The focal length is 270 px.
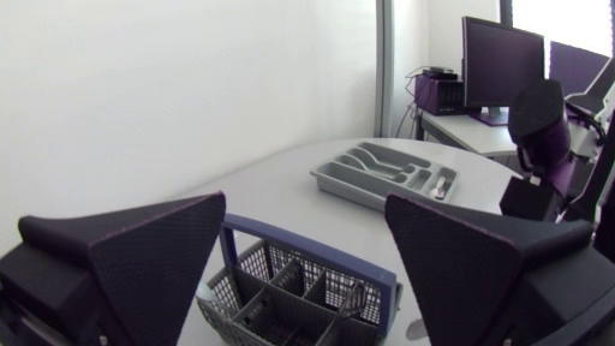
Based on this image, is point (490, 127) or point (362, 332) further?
point (490, 127)

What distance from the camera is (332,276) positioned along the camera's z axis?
0.365m

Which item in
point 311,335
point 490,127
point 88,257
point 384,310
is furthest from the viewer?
point 490,127

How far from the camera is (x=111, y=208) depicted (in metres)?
0.593

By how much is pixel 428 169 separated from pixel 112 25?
0.926 m

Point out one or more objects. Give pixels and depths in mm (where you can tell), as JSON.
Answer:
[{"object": "grey drawer organizer", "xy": [387, 171]}, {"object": "basket", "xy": [293, 297], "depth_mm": 307}]

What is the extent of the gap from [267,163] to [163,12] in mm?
578

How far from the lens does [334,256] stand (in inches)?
9.35

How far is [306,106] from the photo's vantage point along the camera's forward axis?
1062mm

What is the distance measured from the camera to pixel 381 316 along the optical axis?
0.232 m

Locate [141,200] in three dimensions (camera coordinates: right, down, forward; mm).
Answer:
(-463, 89, 661)

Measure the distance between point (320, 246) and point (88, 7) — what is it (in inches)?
27.36

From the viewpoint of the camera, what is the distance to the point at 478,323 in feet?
0.148

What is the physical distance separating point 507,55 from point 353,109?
901 mm

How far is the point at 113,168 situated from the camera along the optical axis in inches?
22.67

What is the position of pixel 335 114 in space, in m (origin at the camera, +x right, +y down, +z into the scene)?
(0.130, -0.265, 1.221)

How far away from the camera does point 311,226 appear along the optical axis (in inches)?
24.24

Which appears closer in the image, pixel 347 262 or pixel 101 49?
pixel 347 262
